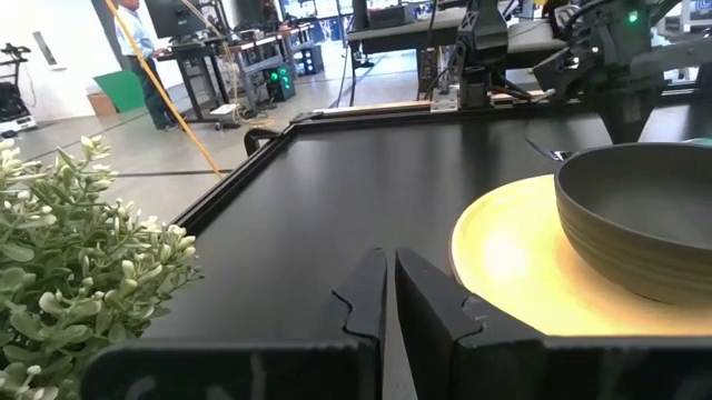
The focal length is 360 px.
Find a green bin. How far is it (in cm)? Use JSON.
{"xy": [120, 90], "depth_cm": 552.9}
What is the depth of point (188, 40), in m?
3.809
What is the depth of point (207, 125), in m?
4.415
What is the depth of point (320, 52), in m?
5.040
